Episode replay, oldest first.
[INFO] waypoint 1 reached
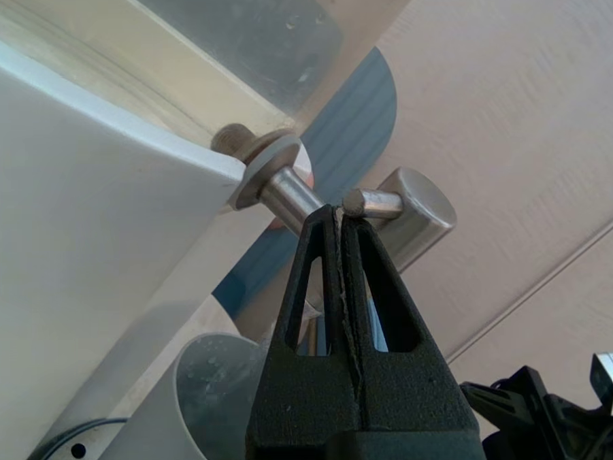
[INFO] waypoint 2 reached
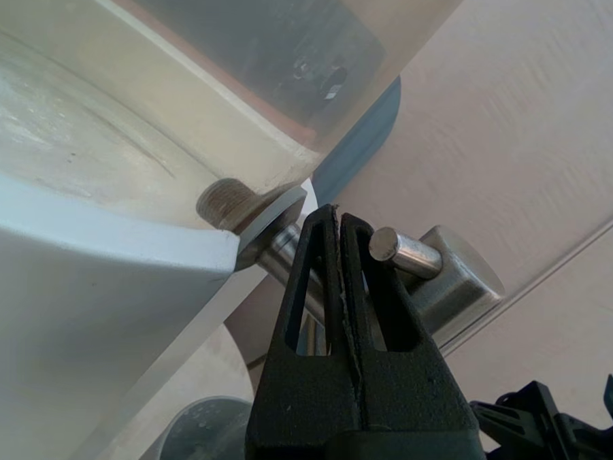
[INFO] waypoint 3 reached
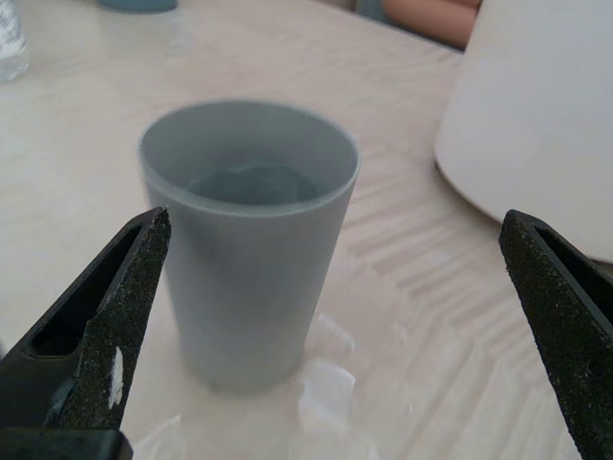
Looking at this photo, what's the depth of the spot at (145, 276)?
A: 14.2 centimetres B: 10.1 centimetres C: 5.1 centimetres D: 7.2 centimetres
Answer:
B
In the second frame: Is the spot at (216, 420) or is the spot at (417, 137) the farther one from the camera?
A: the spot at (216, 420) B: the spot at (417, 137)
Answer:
B
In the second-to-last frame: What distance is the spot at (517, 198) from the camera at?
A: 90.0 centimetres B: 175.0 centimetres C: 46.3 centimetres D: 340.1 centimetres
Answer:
A
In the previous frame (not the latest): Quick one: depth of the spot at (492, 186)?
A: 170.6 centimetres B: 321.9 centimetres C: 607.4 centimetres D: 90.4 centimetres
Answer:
D
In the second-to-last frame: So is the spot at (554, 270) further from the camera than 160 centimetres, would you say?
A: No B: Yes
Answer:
A
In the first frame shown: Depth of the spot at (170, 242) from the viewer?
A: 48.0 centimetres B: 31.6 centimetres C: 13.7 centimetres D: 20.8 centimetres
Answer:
C
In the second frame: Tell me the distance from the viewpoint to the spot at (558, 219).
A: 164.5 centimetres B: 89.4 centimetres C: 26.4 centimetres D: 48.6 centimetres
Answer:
B
